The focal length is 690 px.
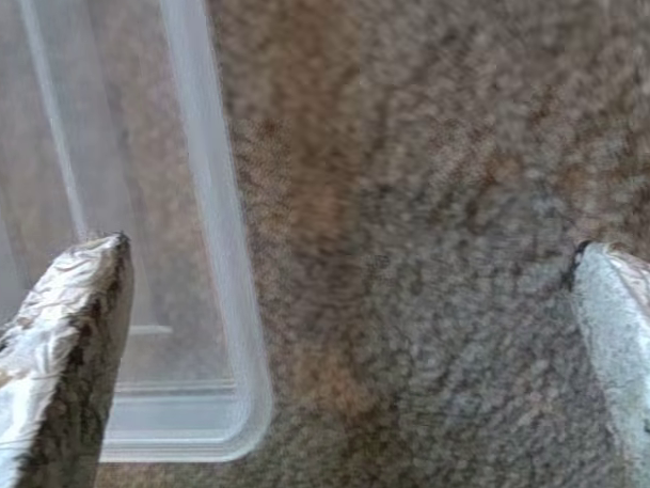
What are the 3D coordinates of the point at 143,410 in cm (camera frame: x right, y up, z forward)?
(-4.9, -4.5, 17.9)

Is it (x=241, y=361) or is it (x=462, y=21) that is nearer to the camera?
(x=462, y=21)

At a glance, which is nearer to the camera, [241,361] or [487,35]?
[487,35]

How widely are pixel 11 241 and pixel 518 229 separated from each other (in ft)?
0.42

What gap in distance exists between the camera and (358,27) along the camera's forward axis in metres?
0.15

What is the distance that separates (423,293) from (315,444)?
1.97 inches

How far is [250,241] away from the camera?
168mm

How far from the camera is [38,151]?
6.80 inches

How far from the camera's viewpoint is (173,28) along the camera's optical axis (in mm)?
160

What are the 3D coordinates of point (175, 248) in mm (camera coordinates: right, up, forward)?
(-38, -1, 171)

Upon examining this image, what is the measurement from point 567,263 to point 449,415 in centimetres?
4.6

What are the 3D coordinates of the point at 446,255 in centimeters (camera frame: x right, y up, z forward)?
(2.8, -0.3, 16.0)

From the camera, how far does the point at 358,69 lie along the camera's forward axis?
0.508ft

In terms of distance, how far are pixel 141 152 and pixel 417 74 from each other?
6.8 centimetres

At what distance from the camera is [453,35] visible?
150mm

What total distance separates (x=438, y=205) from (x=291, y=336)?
0.159ft

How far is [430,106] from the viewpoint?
0.505 feet

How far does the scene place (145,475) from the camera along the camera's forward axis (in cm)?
18.7

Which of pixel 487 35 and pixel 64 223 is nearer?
pixel 487 35

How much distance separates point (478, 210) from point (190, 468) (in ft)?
0.34

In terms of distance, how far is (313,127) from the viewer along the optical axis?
15.9 centimetres
